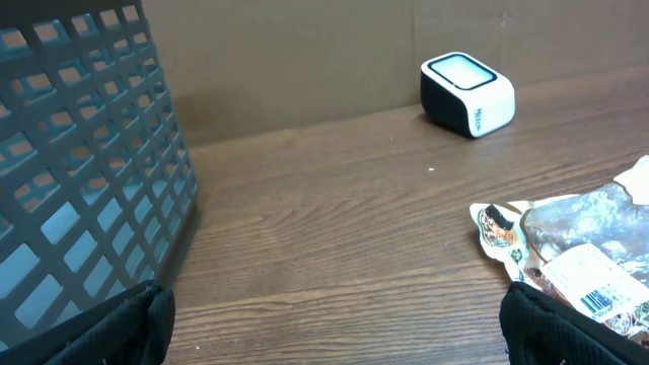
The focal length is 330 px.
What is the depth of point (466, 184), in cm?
38.1
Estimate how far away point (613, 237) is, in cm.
24.3
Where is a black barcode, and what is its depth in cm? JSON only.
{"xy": [598, 300], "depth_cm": 21.3}
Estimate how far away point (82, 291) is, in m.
0.196
